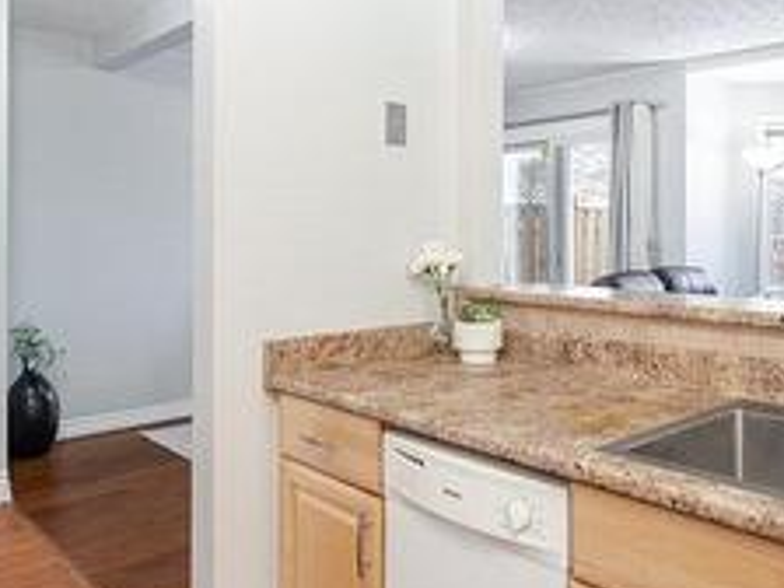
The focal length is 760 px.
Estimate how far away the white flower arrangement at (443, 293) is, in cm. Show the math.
Opposite edges: (445, 241), (437, 342)
Physical span ≈ 27.3 cm
Span in the image = √((445 − 437)² + (342 − 241)²) = 101 px
Depth = focal length × physical span ÷ span in the image = 760 × 27.3 ÷ 101 = 205.4 cm
